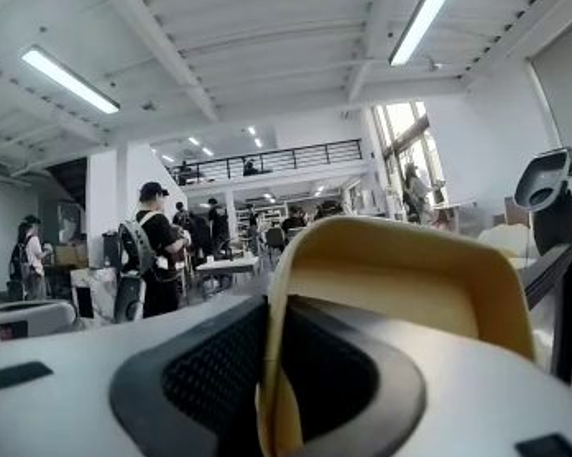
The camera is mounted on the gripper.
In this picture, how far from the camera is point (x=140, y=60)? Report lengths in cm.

Roughly 188.4 centimeters from the viewpoint.

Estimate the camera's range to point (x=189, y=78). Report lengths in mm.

That's 2148 millimeters.

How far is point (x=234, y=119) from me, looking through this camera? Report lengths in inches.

I'd estimate 122.7 inches.

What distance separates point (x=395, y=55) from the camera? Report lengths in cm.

The camera is 182.0 centimeters from point (x=395, y=55).

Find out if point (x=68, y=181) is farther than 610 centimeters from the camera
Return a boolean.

false

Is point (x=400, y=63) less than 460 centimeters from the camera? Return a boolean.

true

